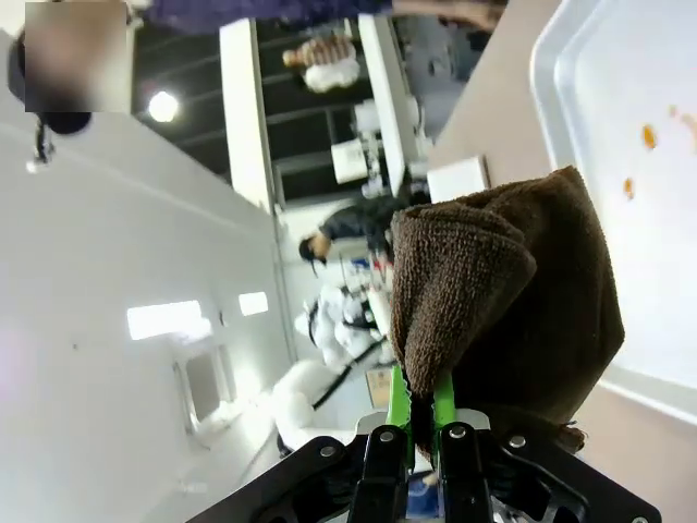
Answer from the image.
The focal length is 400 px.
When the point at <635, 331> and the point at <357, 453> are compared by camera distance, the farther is the point at <635, 331>.
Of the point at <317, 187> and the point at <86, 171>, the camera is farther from the point at <317, 187>.
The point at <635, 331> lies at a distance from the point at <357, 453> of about 33.2 cm.
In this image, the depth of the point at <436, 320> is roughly 11.6 cm.
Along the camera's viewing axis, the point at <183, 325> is 297.3 cm out.
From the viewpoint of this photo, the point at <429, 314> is 11.8 cm away.
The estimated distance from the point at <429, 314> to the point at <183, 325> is 315.9 cm.
